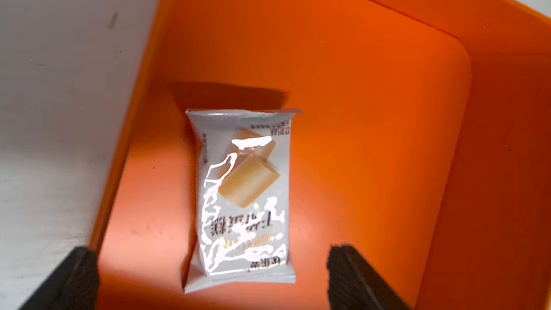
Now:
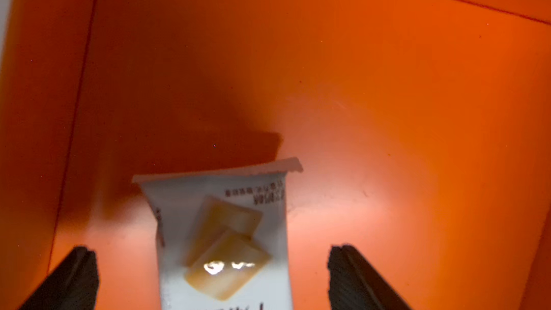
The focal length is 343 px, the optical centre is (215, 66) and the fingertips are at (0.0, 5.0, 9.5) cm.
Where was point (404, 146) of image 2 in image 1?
[364, 109]
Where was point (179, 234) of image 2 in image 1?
[217, 154]
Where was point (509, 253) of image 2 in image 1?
[427, 192]
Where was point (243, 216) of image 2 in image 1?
[262, 144]
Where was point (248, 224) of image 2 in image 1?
[265, 150]
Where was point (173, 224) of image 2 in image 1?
[213, 146]
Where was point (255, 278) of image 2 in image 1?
[267, 191]
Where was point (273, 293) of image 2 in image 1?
[278, 204]
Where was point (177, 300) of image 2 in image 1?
[209, 204]
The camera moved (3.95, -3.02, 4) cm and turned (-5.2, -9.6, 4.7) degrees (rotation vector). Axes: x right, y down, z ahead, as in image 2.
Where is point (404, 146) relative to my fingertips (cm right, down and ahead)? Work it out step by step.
Same point in image 1: (364, 109)
Lens distortion: small
Without the rotation = (364, 109) rotated by (5.2, 9.6, -4.7) degrees = (439, 64)
Disparity in y = 64 − 146 = -82 px
Pixels from centre = 64 − 66 = -2 px
Depth = (focal length × move down − pixels from centre × move ahead) ÷ disparity = (343 × (-3.02) − (-2) × 4) ÷ (-82) = (-1035.86 − (-8)) ÷ (-82) = -1027.86 ÷ (-82) = 12.5 cm
Right of the camera = (x − centre x) × depth ÷ focal length = (404 − 215) × 12.5 ÷ 343 = 6.9 cm
Down from the camera = (y − centre y) × depth ÷ focal length = (146 − 66) × 12.5 ÷ 343 = 2.9 cm
From the fingertips = (right, down, depth) − fingertips = (6.9, 2.9, 12.5) − (0.0, 5.0, 9.5) = (6.9, -2.1, 3.0) cm
If I closed now, would that point be between the fingertips? no
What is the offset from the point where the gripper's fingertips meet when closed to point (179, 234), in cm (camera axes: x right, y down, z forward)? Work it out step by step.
Same point in image 1: (217, 154)
Lens distortion: small
Without the rotation = (217, 154) rotated by (5.2, 9.6, -4.7) degrees = (280, 120)
Disparity in y = 120 − 234 = -114 px
Pixels from centre = 120 − 66 = 54 px
Depth = (focal length × move down − pixels from centre × move ahead) ÷ disparity = (343 × (-3.02) − 54 × 4) ÷ (-114) = (-1035.86 − 216) ÷ (-114) = -1251.86 ÷ (-114) = 11.0 cm
Right of the camera ≈ -1.2 cm
Down from the camera ≈ 5.1 cm
From the fingertips = (right, down, depth) − fingertips = (-1.2, 5.1, 11.0) − (0.0, 5.0, 9.5) = (-1.2, 0.1, 1.5) cm
If I closed now, would that point be between the fingertips? maybe
